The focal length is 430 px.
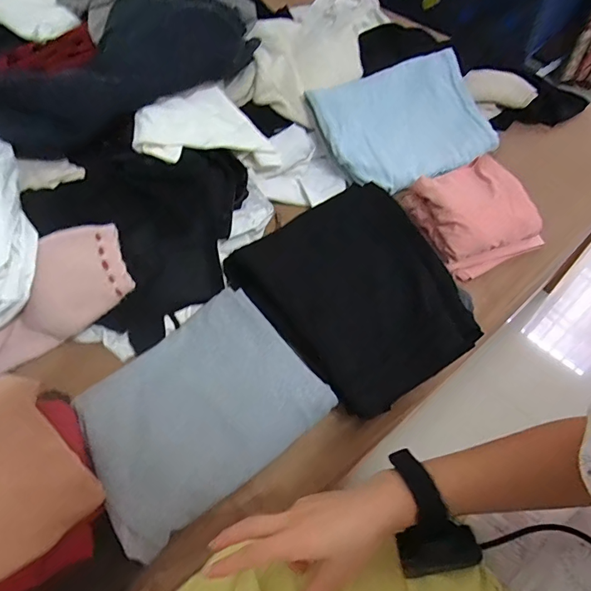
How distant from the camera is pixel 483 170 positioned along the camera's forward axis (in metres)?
0.698

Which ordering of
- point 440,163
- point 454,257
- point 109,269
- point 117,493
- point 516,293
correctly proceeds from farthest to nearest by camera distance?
point 516,293
point 440,163
point 454,257
point 109,269
point 117,493

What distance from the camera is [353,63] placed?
827mm

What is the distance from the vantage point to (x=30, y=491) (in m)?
0.384

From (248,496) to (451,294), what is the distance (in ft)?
1.186

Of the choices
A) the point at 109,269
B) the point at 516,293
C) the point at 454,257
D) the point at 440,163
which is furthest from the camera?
the point at 516,293

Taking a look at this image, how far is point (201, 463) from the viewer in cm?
48.0

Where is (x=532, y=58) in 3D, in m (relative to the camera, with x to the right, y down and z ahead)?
(0.824, -0.826, 1.502)

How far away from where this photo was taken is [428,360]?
0.541 m

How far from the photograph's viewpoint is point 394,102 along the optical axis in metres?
0.786

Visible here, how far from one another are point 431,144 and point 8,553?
2.627 ft

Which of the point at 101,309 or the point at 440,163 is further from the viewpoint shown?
the point at 440,163

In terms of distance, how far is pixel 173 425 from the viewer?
0.489m

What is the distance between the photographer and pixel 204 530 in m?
0.489

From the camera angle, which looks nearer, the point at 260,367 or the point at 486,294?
the point at 260,367

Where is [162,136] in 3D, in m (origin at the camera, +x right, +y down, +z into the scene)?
(-0.212, -0.255, 0.690)

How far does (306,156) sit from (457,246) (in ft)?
1.078

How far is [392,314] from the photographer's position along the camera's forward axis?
56.1cm

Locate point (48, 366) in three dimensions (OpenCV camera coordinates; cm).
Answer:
(-35.4, 10.1, 61.6)

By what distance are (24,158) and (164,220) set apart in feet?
0.841

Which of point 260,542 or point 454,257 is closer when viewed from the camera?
point 260,542

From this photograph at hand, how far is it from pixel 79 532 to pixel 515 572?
1.400 ft

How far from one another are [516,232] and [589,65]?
1220 millimetres
